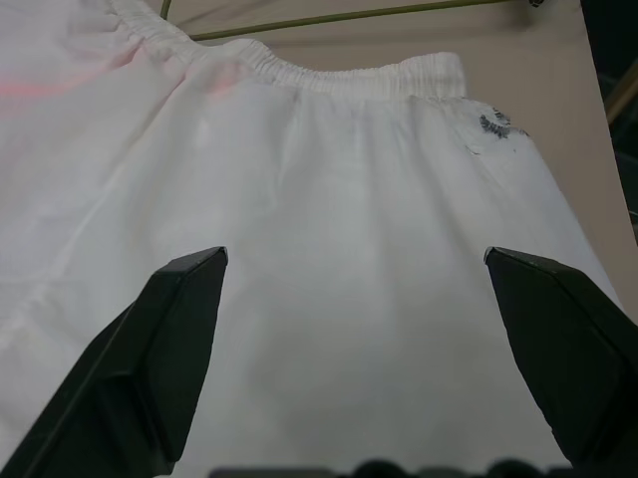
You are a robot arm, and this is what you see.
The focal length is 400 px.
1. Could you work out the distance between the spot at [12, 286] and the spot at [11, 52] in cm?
16 centimeters
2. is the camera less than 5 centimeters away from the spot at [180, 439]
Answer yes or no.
no
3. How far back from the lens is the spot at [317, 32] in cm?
27 centimeters
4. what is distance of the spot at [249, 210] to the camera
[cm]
17 centimeters
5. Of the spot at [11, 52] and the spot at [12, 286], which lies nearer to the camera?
the spot at [12, 286]
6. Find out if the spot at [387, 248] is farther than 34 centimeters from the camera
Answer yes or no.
no
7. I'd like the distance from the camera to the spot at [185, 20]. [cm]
28 centimeters
